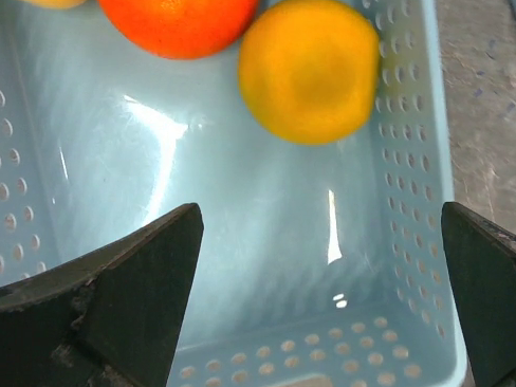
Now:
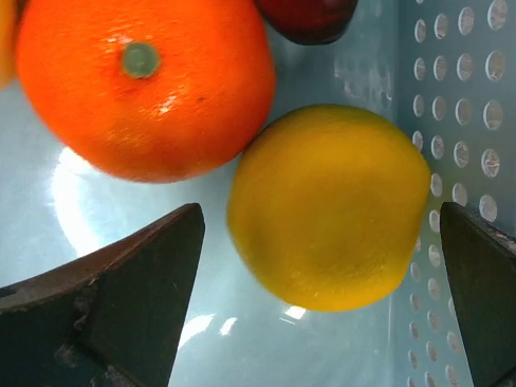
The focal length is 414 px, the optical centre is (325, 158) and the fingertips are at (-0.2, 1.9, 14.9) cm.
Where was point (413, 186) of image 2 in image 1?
[367, 44]
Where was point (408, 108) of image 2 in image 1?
[360, 3]
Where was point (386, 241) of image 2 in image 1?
[351, 86]
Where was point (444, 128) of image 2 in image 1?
[383, 6]
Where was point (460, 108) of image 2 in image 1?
out of view
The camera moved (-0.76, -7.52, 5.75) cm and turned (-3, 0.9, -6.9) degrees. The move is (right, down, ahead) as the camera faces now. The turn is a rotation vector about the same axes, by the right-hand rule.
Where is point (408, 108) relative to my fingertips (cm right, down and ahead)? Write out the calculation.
In image 1: (360, 3)
Lens distortion: small
Without the rotation = (360, 3) rotated by (3, -0.9, 6.9) degrees = (374, -17)
Parallax in y = -17 - 108 = -125 px
Pixels from centre = -17 - 158 = -175 px
Depth = (focal length * move down - pixels from centre * move ahead) / parallax = (414 * (-7.52) - (-175) * 5.75) / (-125) = (-3113.28 - (-1006.25)) / (-125) = -2107.03 / (-125) = 16.9 cm
Right of the camera = (x - centre x) * depth / focal length = (408 - 325) * 16.9 / 414 = 3.4 cm
Down from the camera = (y - centre y) * depth / focal length = (108 - 158) * 16.9 / 414 = -2.0 cm
Offset = (right, down, depth) - fingertips = (3.4, -2.0, 16.9) - (-0.2, 1.9, 14.9) = (3.6, -3.9, 2.0) cm
Would closing now pinch that exact spot? no
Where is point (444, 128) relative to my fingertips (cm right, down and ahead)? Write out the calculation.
In image 1: (383, 6)
Lens distortion: small
Without the rotation = (383, 6) rotated by (3, -0.9, 6.9) degrees = (397, -11)
Parallax in y = -11 - 128 = -139 px
Pixels from centre = -11 - 158 = -169 px
Depth = (focal length * move down - pixels from centre * move ahead) / parallax = (414 * (-7.52) - (-169) * 5.75) / (-139) = (-3113.28 - (-971.75)) / (-139) = -2141.53 / (-139) = 15.4 cm
Right of the camera = (x - centre x) * depth / focal length = (444 - 325) * 15.4 / 414 = 4.4 cm
Down from the camera = (y - centre y) * depth / focal length = (128 - 158) * 15.4 / 414 = -1.1 cm
Offset = (right, down, depth) - fingertips = (4.4, -1.1, 15.4) - (-0.2, 1.9, 14.9) = (4.6, -3.0, 0.5) cm
Would closing now pinch that exact spot? no
